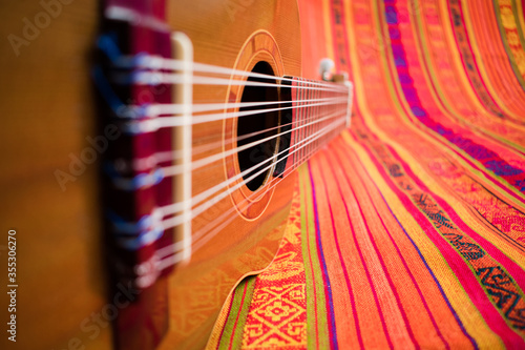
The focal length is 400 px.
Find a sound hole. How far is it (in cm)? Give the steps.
Pixel: (258, 129)
Opposite edges: (253, 190), (263, 61)
Size in the image = sqrt((263 - 253)**2 + (190 - 61)**2) = 129 px
Physical size ~ 6.9 cm
Distance = focal length * physical size / size in the image = 400 * 6.9 / 129 = 21.4 cm
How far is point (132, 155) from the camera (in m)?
0.106
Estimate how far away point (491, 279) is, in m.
0.198
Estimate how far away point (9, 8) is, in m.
0.100
